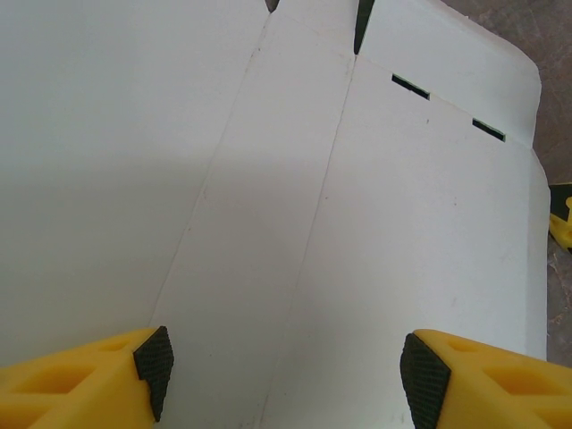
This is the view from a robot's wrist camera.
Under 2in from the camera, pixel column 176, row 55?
nope
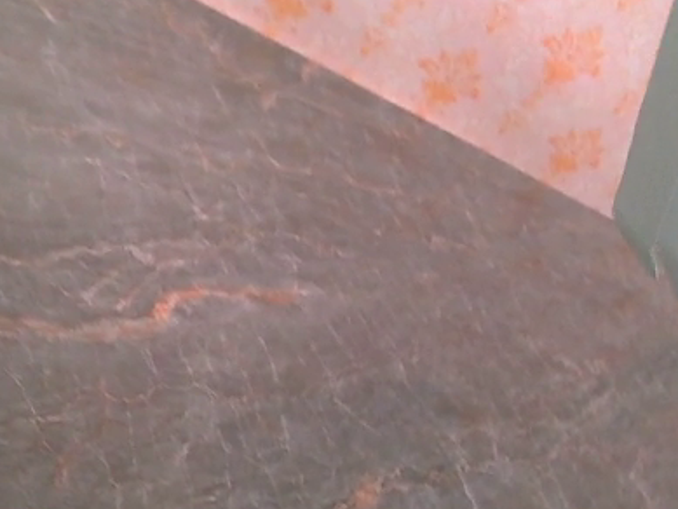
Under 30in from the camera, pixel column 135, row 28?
yep
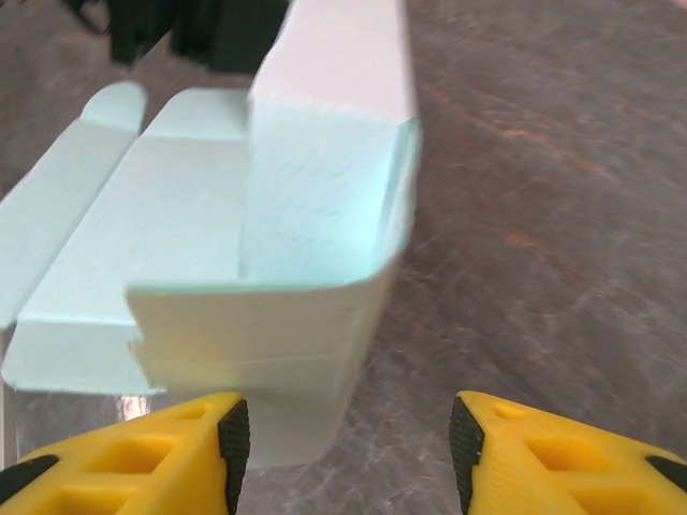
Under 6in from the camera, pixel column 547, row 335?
nope
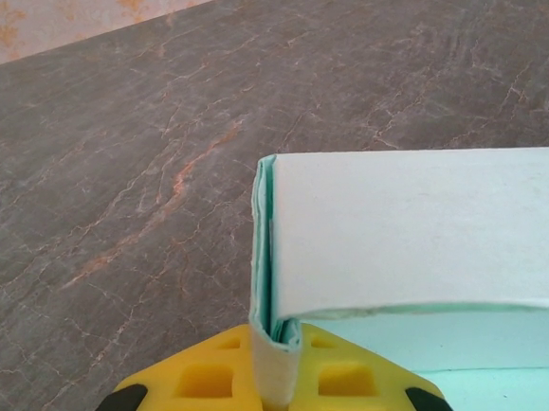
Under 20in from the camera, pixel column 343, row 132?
yep
